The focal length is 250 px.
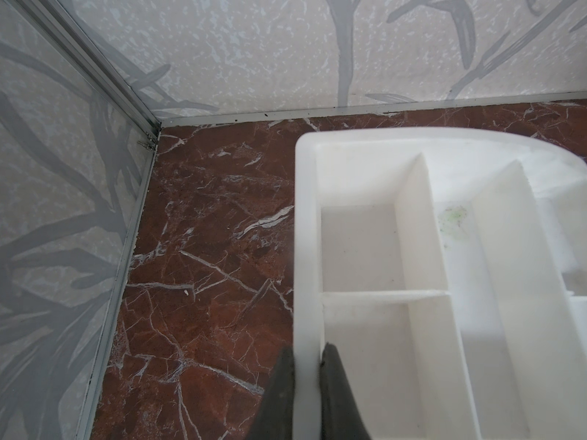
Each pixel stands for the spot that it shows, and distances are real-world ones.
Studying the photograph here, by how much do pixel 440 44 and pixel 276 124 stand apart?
29.2 cm

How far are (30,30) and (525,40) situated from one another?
69.6cm

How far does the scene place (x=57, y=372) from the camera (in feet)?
1.184

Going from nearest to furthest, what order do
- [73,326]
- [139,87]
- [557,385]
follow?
[557,385] → [73,326] → [139,87]

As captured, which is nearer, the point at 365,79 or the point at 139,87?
the point at 365,79

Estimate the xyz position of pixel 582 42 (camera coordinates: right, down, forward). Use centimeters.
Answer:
(45.3, -26.1, 35.4)

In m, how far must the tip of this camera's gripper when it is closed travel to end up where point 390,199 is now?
0.108

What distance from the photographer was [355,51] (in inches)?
15.19

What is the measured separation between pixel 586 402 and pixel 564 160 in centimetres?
11.6

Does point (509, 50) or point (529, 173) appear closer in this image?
point (529, 173)

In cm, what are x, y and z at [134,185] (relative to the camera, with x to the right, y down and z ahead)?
(-30.7, -6.3, 50.2)

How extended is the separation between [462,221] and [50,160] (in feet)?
1.623

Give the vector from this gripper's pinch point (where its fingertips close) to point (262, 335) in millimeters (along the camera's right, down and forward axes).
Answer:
(-47, 97, 245)

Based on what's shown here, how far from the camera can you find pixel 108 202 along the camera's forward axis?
0.444 metres

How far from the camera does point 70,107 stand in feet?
1.272

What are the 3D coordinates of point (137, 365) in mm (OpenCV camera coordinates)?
(-210, 185, 351)

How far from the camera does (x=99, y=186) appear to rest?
430 millimetres

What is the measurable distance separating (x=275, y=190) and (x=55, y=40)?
1.143 feet

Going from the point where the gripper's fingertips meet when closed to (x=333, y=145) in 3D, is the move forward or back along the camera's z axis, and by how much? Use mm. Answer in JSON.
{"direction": "forward", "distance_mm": 36}

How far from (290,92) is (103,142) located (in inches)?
13.04

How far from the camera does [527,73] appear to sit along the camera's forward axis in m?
0.402

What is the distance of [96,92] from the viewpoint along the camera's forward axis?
42.6cm

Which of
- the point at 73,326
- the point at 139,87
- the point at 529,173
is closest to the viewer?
the point at 529,173

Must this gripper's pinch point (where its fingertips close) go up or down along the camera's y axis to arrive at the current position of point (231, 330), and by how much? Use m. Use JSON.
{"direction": "down", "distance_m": 0.093}

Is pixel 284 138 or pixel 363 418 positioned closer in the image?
pixel 363 418

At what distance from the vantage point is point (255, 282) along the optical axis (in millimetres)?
367

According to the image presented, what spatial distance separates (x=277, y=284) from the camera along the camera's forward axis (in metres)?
0.361
